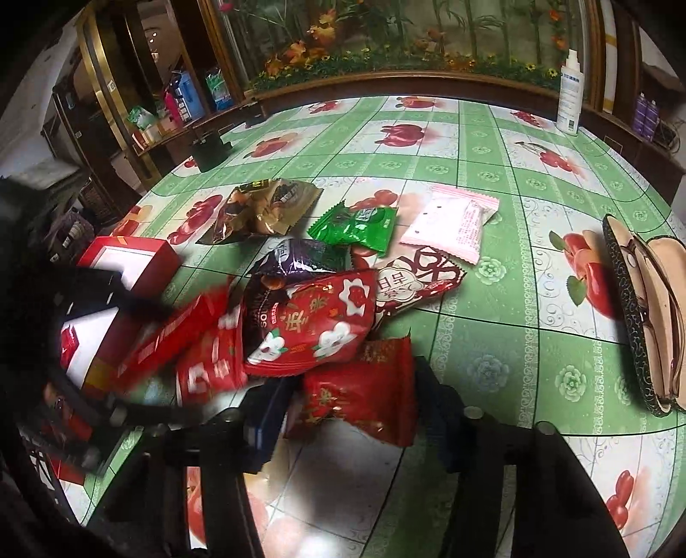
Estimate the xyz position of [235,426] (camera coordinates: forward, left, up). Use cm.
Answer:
(6.8, 3.5, -4.0)

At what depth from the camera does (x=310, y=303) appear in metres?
0.125

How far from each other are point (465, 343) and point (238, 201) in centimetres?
17.7

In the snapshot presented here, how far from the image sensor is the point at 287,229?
0.579 feet

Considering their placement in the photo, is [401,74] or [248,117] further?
[401,74]

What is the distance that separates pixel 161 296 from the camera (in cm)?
19.6

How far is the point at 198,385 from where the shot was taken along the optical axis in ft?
0.364

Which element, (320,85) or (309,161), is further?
(320,85)

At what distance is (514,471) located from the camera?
82mm

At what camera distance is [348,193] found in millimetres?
223

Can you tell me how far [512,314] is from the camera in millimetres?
130

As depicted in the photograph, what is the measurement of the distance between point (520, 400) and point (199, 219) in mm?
332

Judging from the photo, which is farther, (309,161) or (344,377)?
(309,161)

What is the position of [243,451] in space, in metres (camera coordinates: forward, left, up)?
(0.064, 0.032, -0.047)

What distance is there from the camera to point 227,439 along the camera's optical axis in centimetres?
6.1

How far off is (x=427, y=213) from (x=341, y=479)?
170mm

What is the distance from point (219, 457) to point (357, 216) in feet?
0.522

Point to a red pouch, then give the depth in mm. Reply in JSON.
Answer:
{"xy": [360, 399], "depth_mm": 93}
